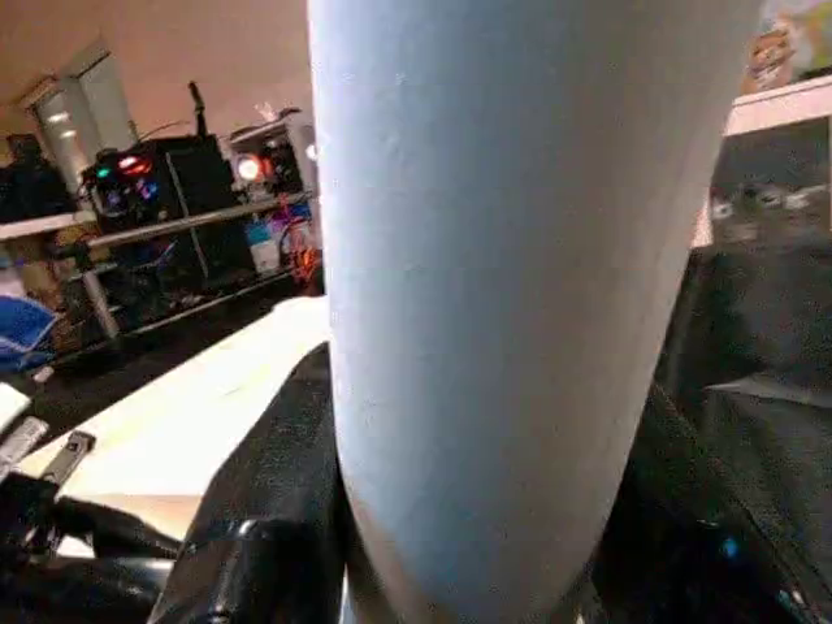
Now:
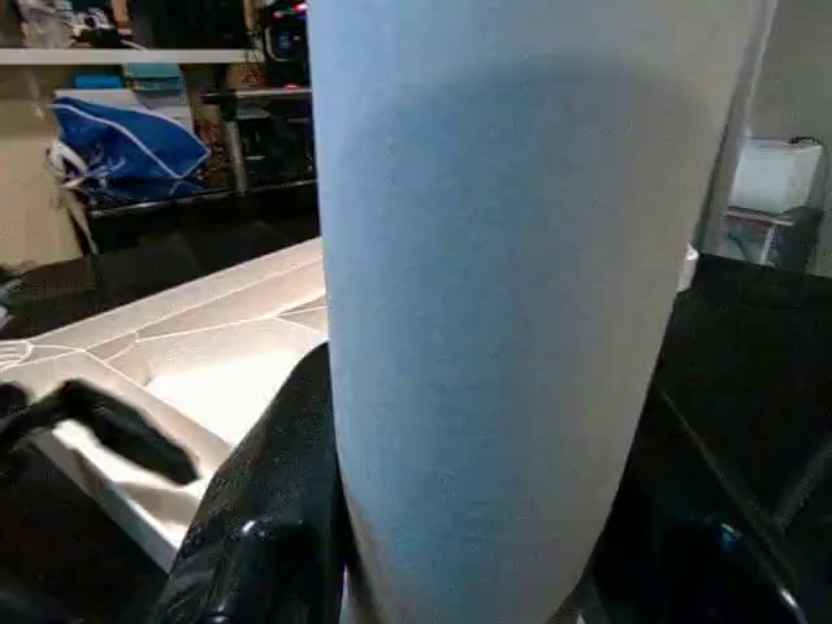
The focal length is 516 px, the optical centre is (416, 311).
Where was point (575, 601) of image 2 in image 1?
on the gripper
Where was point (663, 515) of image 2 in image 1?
on the gripper
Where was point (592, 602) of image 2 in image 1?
on the gripper
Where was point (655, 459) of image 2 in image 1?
on the gripper
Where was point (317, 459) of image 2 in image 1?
on the gripper
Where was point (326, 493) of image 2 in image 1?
on the gripper
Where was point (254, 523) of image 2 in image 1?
on the gripper
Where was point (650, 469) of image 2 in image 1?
on the gripper
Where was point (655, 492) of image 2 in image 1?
on the gripper
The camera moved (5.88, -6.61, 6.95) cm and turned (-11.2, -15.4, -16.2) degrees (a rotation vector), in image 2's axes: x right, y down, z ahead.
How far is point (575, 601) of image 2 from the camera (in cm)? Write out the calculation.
In image 1: it moves with the camera, so can't triangulate
Depth ~ 7.8 cm
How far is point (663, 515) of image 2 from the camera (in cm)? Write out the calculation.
In image 1: it moves with the camera, so can't triangulate
Depth ~ 6.5 cm
